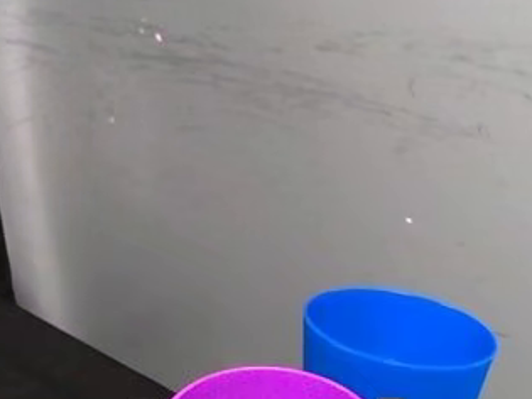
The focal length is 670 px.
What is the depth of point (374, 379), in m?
0.215
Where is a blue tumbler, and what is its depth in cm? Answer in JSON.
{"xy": [396, 333], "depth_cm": 26.3}
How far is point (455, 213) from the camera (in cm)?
61.1
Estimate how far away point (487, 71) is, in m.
0.555
